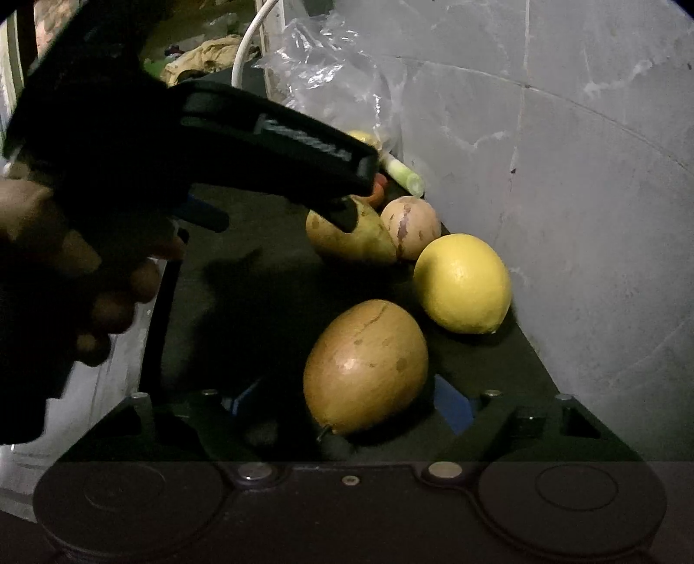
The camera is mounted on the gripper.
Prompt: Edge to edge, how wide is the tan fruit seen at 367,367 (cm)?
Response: 6.1cm

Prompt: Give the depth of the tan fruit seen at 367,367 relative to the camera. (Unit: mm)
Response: 133mm

